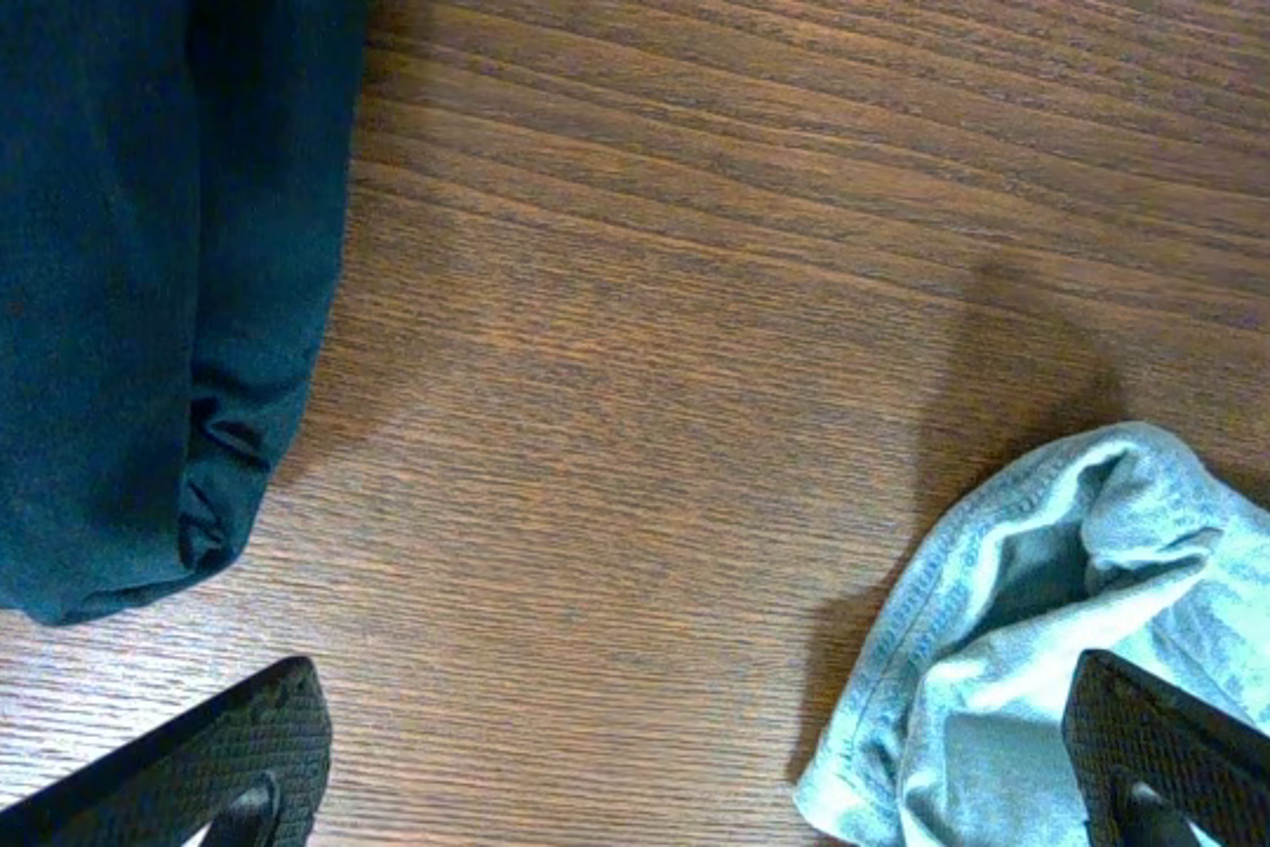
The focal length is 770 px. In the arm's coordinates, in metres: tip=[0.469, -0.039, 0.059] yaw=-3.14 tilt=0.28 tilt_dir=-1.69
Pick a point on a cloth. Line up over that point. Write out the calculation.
Cloth: at (1106, 551)
Where the gripper would land: (690, 528)
Offset right in the image ≈ 0.080 m
Offset up in the image ≈ 0.001 m
Image right, in the arm's axes = (cos(yaw), sin(yaw)) = (cos(-3.14), sin(-3.14)) = (-1.000, -0.002)
Image up, in the arm's axes = (-sin(yaw), cos(yaw)) = (0.002, -1.000)
Move = offset right * image right + offset up * image up = 0.080 * (-1.000, -0.002) + 0.001 * (0.002, -1.000) = (-0.080, -0.001) m
Goal = tip + move = (0.469, -0.039) + (-0.080, -0.001) = (0.389, -0.040) m
Length of the move = sqrt((-0.080)^2 + (-0.001)^2) = 0.080 m
Lined up before moving (within 0.02 m)? 0.080 >= 0.02, so no
